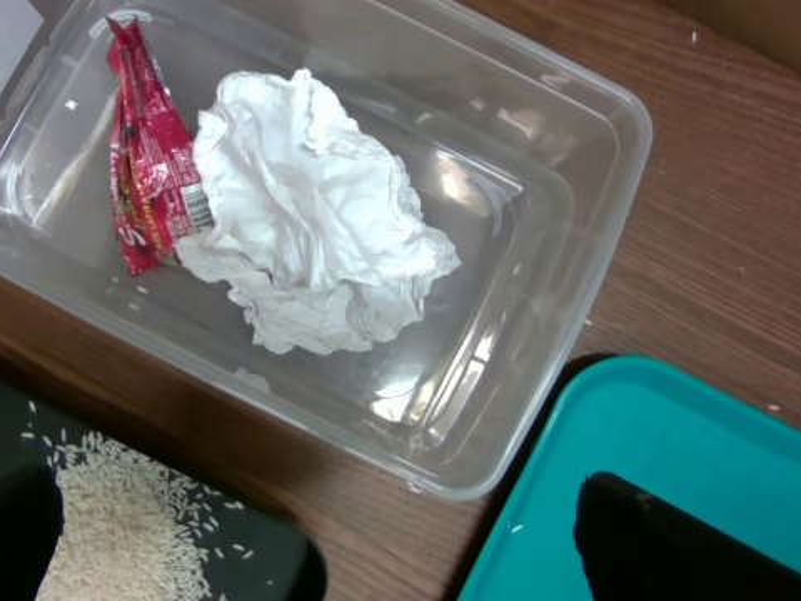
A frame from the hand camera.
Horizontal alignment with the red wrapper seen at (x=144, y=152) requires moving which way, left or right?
left
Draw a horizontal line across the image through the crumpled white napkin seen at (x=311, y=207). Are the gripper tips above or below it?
below
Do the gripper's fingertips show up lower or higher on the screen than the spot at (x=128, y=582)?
higher
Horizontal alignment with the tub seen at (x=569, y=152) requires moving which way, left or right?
right
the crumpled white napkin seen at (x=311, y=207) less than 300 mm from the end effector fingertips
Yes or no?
yes
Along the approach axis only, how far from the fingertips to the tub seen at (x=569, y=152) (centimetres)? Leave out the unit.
23.1
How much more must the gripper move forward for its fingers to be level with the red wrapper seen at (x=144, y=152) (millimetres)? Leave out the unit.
235
